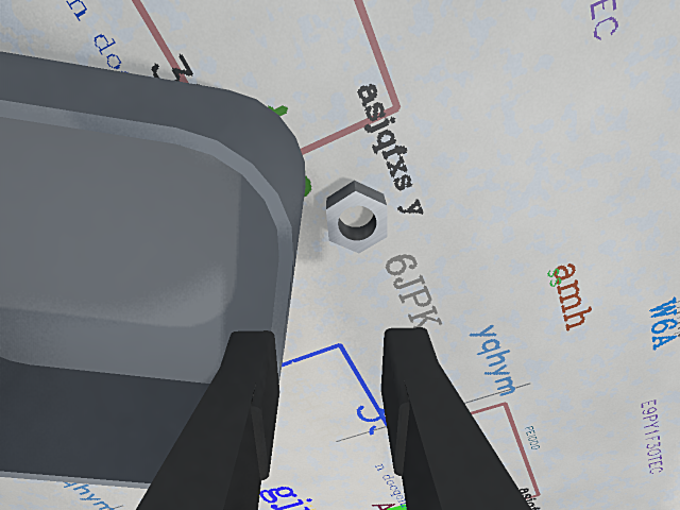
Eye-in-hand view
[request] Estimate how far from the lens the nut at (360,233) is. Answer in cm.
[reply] Close to 14.2 cm.
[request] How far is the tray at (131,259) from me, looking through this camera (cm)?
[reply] Its depth is about 14.9 cm.
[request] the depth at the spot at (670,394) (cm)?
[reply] Depth: 19.0 cm.
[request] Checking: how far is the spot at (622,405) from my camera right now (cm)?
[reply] Looks like 19.4 cm.
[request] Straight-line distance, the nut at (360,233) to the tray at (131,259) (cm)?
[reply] Estimated: 8.2 cm.
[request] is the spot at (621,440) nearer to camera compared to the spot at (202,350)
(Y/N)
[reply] N
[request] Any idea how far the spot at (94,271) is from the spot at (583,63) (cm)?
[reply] 17.3 cm
